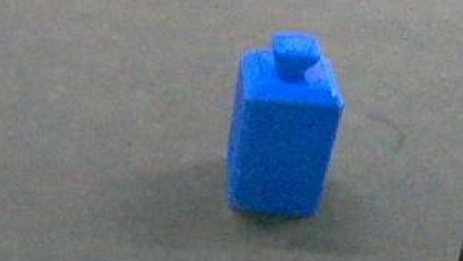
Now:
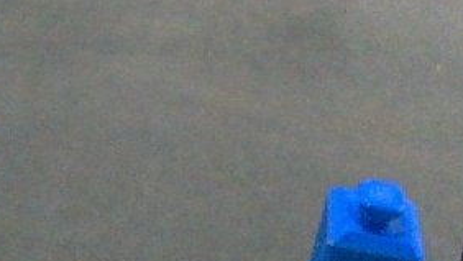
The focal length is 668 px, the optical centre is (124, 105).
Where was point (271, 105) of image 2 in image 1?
[175, 16]
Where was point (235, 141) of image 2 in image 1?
[141, 49]
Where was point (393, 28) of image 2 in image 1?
out of view
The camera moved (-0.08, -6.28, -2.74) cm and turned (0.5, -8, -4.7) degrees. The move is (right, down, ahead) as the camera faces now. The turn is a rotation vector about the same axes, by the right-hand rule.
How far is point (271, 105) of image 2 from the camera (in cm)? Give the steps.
Match in image 1: (175, 16)
Lens distortion: small
Without the rotation = (175, 16) rotated by (-0.5, 8, 4.7) degrees = (277, 29)
Disparity in y = 29 − 105 = -76 px
Pixels from centre = 29 − 105 = -76 px
Depth = (focal length × move down − pixels from centre × move ahead) / disparity = (668 × (-6.28) − (-76) × (-2.74)) / (-76) = (-4195.04 − 208.24) / (-76) = -4403.28 / (-76) = 57.9 cm
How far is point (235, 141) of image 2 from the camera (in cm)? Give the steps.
Match in image 1: (141, 49)
Lens distortion: small
Without the rotation = (141, 49) rotated by (-0.5, 8, 4.7) degrees = (240, 60)
Disparity in y = 60 − 141 = -81 px
Pixels from centre = 60 − 105 = -45 px
Depth = (focal length × move down − pixels from centre × move ahead) / disparity = (668 × (-6.28) − (-45) × (-2.74)) / (-81) = (-4195.04 − 123.3) / (-81) = -4318.34 / (-81) = 53.3 cm
